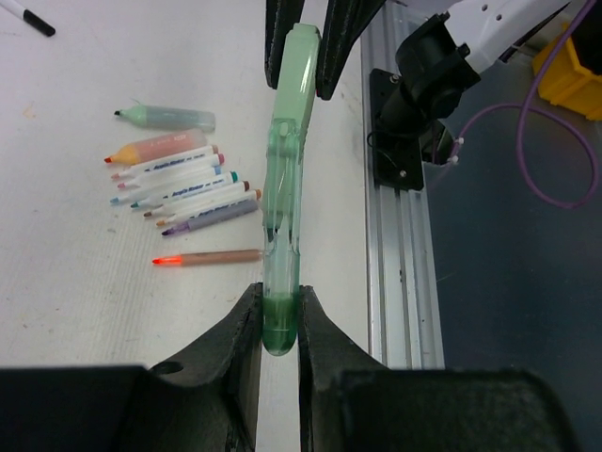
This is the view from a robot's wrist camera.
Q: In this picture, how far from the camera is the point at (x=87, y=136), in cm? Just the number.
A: 36.9
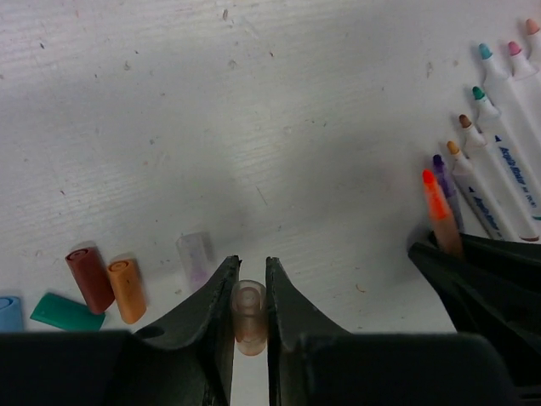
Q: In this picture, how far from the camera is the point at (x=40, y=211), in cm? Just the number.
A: 14.5
